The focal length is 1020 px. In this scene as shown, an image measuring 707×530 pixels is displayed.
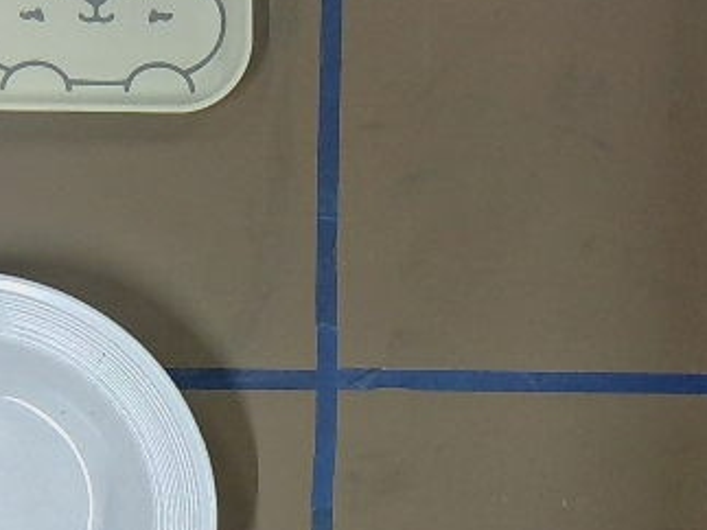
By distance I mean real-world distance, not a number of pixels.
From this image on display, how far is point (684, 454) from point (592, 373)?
0.062 metres

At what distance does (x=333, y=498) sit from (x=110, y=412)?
115 millimetres

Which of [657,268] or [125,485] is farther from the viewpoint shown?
[657,268]

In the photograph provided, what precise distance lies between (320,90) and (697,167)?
7.26 inches

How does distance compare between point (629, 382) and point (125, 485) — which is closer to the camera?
point (125, 485)

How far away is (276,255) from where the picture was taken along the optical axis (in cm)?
48.5

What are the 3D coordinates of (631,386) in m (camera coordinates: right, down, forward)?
(0.136, 0.060, 0.498)

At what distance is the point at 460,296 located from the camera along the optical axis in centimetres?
49.1

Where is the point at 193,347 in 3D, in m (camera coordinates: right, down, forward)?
(-0.076, 0.039, 0.482)

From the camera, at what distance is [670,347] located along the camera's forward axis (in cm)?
49.9

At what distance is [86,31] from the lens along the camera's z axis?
0.474 metres

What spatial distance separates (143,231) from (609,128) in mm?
227

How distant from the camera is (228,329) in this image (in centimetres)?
48.3

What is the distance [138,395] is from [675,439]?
0.261m

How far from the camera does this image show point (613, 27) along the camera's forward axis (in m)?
0.495

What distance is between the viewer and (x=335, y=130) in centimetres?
48.6

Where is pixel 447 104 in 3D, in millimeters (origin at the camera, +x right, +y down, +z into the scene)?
(44, -75, 489)

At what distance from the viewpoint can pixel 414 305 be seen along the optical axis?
49.0 centimetres

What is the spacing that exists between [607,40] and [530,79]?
41 millimetres

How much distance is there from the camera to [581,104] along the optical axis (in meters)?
0.494
